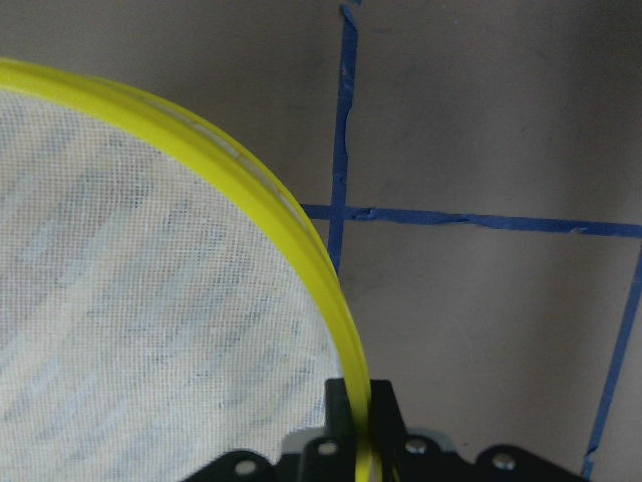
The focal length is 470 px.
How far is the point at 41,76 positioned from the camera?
11.0 cm

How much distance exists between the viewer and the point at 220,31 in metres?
0.284

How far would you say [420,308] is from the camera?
0.346m

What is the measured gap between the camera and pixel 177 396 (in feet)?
0.570

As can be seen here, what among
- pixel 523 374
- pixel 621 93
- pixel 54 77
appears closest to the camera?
pixel 54 77

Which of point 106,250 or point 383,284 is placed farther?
point 383,284

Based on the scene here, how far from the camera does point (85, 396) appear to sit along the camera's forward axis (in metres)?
0.175

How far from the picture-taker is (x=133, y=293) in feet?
0.543

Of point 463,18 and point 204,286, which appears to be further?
point 463,18

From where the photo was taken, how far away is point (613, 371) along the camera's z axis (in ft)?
1.231

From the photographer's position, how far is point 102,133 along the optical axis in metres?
0.143

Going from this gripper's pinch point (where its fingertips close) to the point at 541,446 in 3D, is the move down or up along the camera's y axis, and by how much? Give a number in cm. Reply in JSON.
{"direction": "down", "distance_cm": 11.3}

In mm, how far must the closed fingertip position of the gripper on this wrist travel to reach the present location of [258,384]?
37

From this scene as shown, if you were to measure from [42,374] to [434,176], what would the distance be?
0.825 ft

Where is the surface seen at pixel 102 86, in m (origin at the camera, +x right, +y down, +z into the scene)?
(-0.053, -0.038, 0.113)

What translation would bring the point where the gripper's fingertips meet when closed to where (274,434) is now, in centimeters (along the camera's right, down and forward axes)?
(-3.0, 1.3, 1.1)

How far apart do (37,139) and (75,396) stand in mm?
95

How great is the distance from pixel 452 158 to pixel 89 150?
237 mm

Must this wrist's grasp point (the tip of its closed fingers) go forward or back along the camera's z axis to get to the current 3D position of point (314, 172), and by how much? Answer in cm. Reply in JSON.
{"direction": "forward", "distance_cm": 15.1}

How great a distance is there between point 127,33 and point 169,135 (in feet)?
0.690

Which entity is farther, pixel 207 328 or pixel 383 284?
pixel 383 284

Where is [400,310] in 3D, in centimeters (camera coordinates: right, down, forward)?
(5.8, 5.0, 34.5)

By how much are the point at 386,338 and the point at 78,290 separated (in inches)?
9.30

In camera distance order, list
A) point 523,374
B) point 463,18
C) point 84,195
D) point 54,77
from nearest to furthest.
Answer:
point 54,77
point 84,195
point 463,18
point 523,374

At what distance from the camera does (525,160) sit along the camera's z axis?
0.321 m

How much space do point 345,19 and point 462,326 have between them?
0.231 m

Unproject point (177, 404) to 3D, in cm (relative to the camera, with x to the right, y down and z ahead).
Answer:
(-5.4, 6.0, 17.4)
